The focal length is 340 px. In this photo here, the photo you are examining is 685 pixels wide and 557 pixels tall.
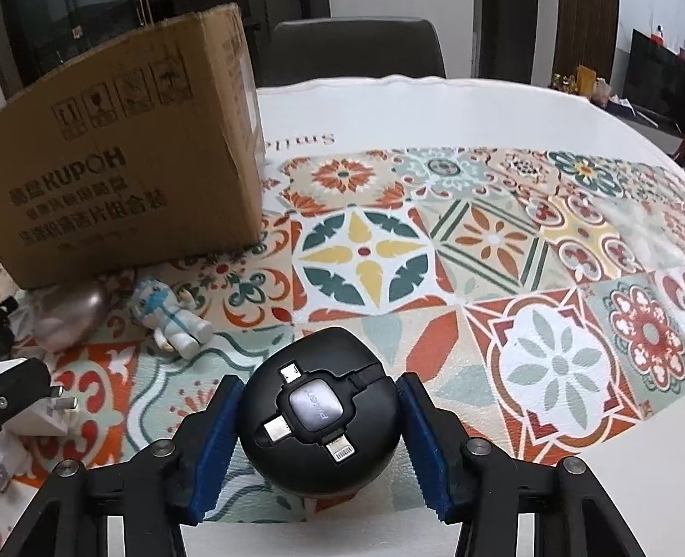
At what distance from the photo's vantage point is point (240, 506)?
0.372ft

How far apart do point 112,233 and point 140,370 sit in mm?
93

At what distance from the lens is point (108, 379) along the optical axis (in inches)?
6.06

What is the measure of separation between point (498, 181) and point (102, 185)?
0.30 m

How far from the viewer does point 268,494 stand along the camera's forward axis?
11.8cm

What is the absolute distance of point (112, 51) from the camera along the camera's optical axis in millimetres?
106

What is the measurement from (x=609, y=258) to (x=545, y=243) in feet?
0.20

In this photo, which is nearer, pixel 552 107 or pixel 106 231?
pixel 106 231

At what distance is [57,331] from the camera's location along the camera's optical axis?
0.492 feet

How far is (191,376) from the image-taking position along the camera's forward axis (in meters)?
0.16

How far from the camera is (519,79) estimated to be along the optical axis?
2.31 meters

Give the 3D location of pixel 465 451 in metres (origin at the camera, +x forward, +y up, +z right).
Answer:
(0.071, -0.041, 0.030)

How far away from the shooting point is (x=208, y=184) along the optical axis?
175 millimetres

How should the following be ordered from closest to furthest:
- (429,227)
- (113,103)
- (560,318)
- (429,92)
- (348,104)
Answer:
(113,103)
(560,318)
(429,227)
(348,104)
(429,92)

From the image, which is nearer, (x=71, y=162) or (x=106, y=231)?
(x=71, y=162)

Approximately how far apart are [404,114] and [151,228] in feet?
1.07

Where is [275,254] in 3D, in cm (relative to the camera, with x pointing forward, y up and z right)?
(21.5, 1.5, -4.2)
